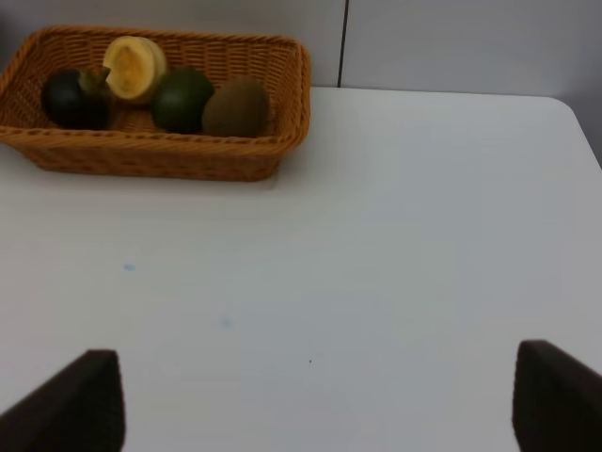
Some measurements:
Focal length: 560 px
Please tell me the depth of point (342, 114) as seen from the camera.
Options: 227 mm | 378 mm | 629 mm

629 mm

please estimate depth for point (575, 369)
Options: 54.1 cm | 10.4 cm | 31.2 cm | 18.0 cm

10.4 cm

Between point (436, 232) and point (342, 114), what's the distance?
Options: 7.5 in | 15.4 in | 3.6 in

7.5 in

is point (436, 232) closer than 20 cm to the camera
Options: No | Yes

No

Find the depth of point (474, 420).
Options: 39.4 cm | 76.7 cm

39.4 cm

